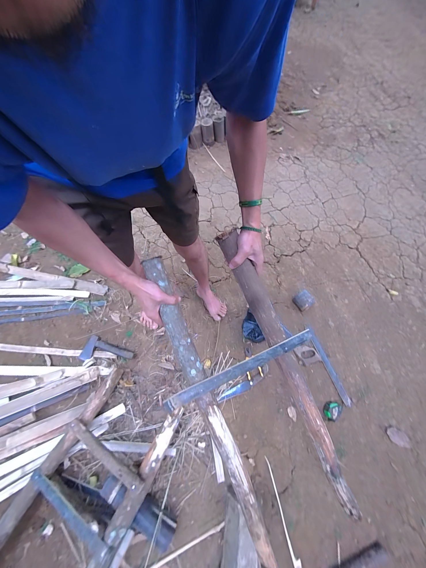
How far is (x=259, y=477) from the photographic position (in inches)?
34.52

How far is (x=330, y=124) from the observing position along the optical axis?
5.903ft

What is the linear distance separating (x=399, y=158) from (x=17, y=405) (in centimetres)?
292.1

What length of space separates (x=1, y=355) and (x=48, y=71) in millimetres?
1427

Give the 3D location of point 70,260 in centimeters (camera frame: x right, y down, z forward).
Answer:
(-85.8, -13.9, 123.8)

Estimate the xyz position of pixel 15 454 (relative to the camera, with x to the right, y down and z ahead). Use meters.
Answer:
(-0.864, 0.748, 0.902)

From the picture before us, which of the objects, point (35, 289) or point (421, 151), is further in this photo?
point (421, 151)

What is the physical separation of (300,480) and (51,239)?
124.8 centimetres

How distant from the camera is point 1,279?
4.124 ft

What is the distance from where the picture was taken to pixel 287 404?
0.996 meters

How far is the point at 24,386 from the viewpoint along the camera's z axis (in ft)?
3.292

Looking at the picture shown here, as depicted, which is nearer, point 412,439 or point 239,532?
point 239,532

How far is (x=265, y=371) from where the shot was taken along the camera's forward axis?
40.46 inches

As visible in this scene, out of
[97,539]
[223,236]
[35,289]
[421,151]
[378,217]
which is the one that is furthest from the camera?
[421,151]

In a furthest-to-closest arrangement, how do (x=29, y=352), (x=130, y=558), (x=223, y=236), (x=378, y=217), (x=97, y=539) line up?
(x=378, y=217) > (x=29, y=352) > (x=130, y=558) > (x=97, y=539) > (x=223, y=236)

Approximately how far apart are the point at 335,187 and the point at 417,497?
5.822 ft

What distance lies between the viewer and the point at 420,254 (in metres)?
1.323

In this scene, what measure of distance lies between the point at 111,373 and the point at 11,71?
1.059 metres

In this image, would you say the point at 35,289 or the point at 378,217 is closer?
the point at 35,289

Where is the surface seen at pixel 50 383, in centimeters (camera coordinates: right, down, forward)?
(-78.4, 47.9, 99.5)

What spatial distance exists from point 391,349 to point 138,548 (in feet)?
4.765

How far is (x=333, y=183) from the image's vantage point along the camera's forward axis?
1.583 metres

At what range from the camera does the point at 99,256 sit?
42.5cm
